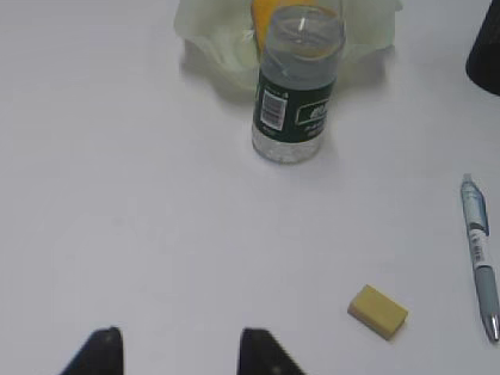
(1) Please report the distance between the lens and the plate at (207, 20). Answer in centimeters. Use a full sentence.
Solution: Along the camera's viewing axis, the plate at (207, 20) is 59.2 cm out.
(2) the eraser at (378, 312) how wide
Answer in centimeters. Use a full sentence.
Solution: The width of the eraser at (378, 312) is 2.3 cm.
